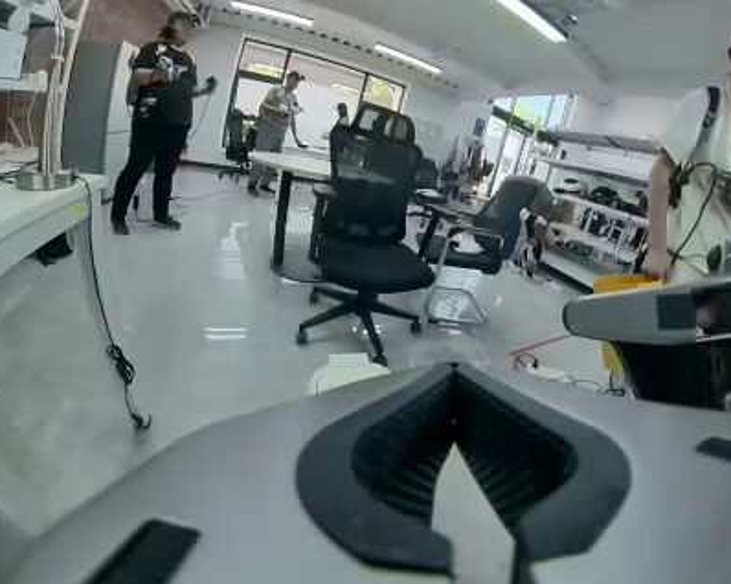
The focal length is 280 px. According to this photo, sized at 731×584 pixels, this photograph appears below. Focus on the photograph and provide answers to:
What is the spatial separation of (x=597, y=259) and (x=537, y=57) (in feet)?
9.732

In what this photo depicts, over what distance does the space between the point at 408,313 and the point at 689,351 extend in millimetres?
1455

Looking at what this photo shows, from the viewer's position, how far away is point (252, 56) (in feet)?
13.227

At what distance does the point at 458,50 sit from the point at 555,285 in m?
3.726

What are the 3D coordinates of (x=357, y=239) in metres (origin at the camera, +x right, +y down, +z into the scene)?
(-0.049, -0.274, 1.473)

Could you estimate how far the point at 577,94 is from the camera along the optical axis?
7.985 ft

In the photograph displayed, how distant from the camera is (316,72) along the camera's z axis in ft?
14.176

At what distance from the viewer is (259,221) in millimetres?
2826

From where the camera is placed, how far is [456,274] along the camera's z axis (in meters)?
2.441

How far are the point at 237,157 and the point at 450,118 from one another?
4089 mm

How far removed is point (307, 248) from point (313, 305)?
84.8 centimetres

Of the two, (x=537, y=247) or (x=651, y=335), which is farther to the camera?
(x=537, y=247)

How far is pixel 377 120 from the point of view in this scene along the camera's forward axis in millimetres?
1263

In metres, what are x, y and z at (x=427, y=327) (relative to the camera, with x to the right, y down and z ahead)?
(0.354, 0.219, 1.630)

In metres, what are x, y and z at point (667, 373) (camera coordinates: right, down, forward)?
(0.172, 0.062, 0.105)

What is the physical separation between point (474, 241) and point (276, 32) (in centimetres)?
524.7

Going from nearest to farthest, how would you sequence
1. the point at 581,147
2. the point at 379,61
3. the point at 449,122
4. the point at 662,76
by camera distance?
the point at 662,76, the point at 581,147, the point at 379,61, the point at 449,122

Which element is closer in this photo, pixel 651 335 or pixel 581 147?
pixel 651 335

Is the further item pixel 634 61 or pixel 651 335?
pixel 634 61

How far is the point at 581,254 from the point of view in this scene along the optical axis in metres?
2.931

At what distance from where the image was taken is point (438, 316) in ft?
5.579

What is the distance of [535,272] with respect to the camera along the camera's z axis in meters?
2.827

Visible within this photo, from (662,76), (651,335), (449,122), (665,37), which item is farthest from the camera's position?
(449,122)
